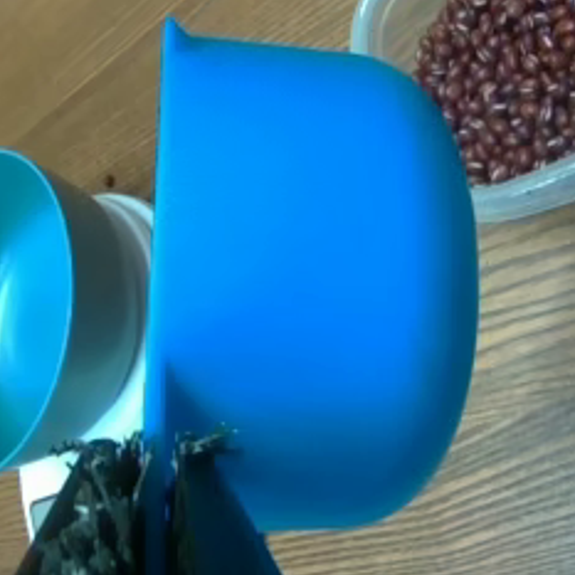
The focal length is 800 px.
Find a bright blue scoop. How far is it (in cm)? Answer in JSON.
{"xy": [314, 230], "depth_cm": 10.3}
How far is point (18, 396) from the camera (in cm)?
45.6
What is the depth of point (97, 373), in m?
0.371
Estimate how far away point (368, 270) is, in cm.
10.2
